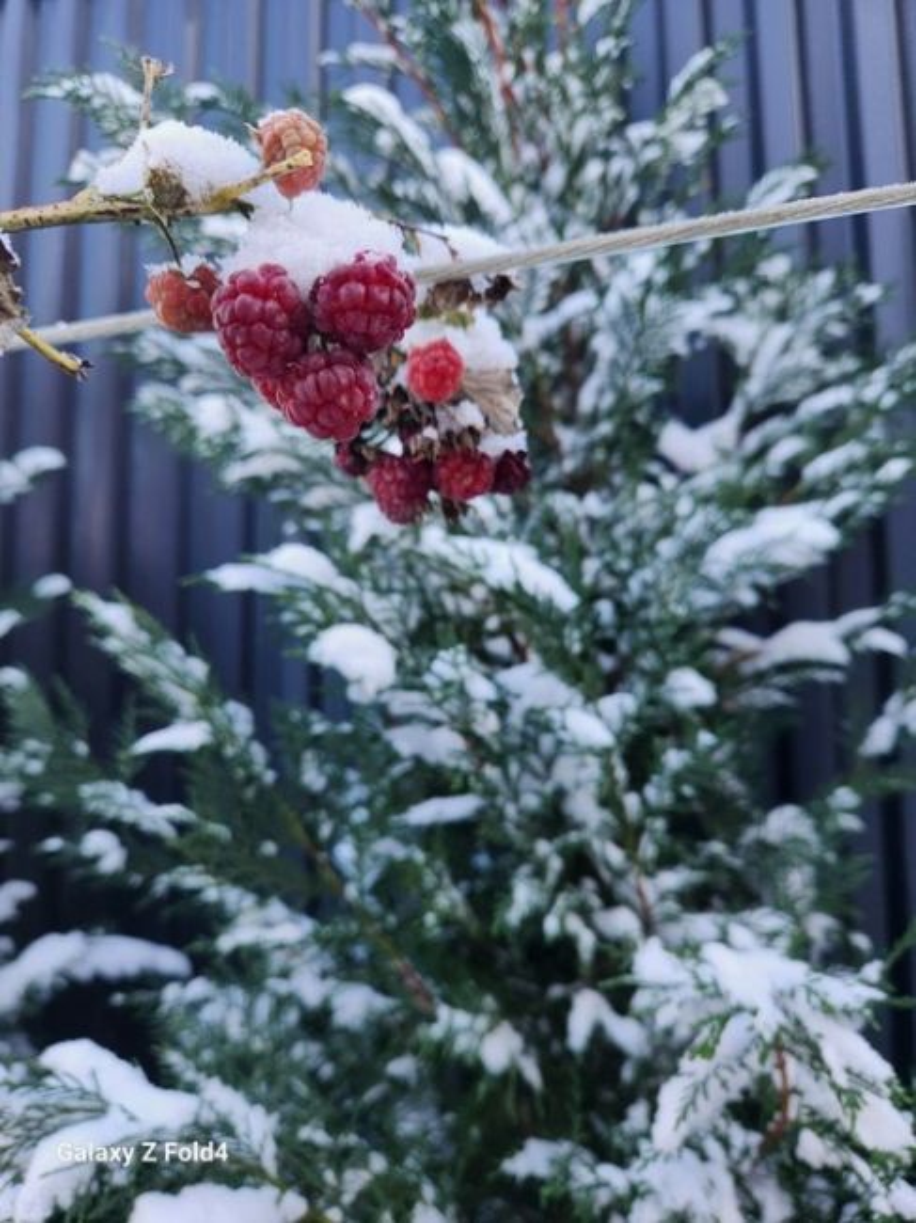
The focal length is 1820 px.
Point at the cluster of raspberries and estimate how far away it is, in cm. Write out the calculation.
Pixel: (339, 356)
Endpoints: (256, 134), (467, 499)
Size in the image = √((467 − 256)² + (499 − 134)²) = 422 px
True size ≈ 8.1 cm
Distance from the camera = focal length × true size / size in the image = 1820 × 8.1 / 422 = 34.9 cm
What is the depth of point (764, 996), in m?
0.474
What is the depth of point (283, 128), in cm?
35.1
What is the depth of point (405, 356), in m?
0.403
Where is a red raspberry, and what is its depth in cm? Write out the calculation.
Pixel: (260, 320)
Endpoints: (254, 268), (266, 377)
Size in the image = √((266 − 254)² + (377 − 268)²) = 110 px
True size ≈ 2.1 cm
Distance from the camera = focal length × true size / size in the image = 1820 × 2.1 / 110 = 34.7 cm
